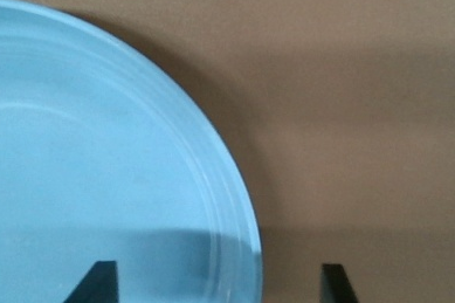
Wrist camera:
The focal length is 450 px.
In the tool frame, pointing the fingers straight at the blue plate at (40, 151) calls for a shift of 7.2 cm to the left and 4.5 cm up.
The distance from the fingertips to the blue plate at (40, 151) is 8.7 cm.
